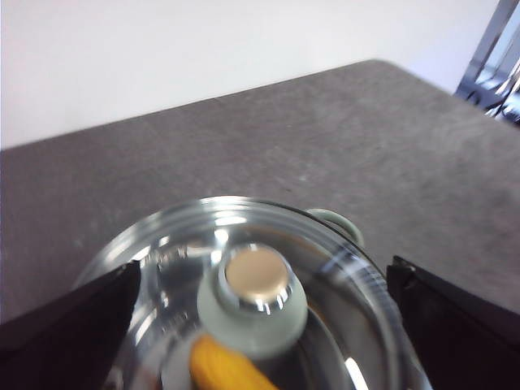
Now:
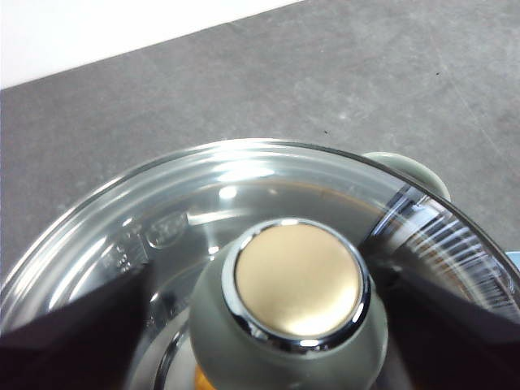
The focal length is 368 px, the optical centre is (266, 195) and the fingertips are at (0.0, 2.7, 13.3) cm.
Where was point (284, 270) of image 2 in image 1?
[251, 271]
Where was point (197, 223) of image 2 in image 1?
[194, 252]
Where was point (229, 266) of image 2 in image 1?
[222, 268]
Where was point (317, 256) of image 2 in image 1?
[268, 264]
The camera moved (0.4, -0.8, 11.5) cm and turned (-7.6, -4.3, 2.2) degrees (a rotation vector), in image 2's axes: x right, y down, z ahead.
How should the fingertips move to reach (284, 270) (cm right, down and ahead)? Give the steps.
Same point in image 1: (251, 271)
Lens distortion: small
With the camera's turn undone = (251, 271) rotated by (7.6, 4.3, -2.2) degrees = (281, 221)
Shift in y = 221 − 270 = -49 px
Pixels from centre = 221 − 195 = 26 px
Depth = (focal length × move down − pixels from centre × move ahead) / shift = (368 × (-0.8) − 26 × 11.5) / (-49) = (-294.4 − 299) / (-49) = -593.4 / (-49) = 12.1 cm
Right of the camera = (x − centre x) × depth / focal length = (284 − 266) × 12.1 / 368 = 0.6 cm
Down from the camera = (y − centre y) × depth / focal length = (270 − 195) × 12.1 / 368 = 2.5 cm
Offset = (right, down, depth) − fingertips = (0.6, 2.5, 12.1) − (0.0, 2.7, 13.3) = (0.6, -0.2, -1.2) cm
Between the fingers? yes
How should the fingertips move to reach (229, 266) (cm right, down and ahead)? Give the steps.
Same point in image 1: (222, 268)
Lens distortion: small
With the camera's turn undone = (222, 268) rotated by (7.6, 4.3, -2.2) degrees = (252, 219)
Shift in y = 219 − 266 = -47 px
Pixels from centre = 219 − 195 = 24 px
Depth = (focal length × move down − pixels from centre × move ahead) / shift = (368 × (-0.8) − 24 × 11.5) / (-47) = (-294.4 − 276) / (-47) = -570.4 / (-47) = 12.1 cm
Right of the camera = (x − centre x) × depth / focal length = (229 − 266) × 12.1 / 368 = -1.2 cm
Down from the camera = (y − centre y) × depth / focal length = (266 − 195) × 12.1 / 368 = 2.3 cm
Offset = (right, down, depth) − fingertips = (-1.2, 2.3, 12.1) − (0.0, 2.7, 13.3) = (-1.2, -0.4, -1.2) cm
Between the fingers? yes
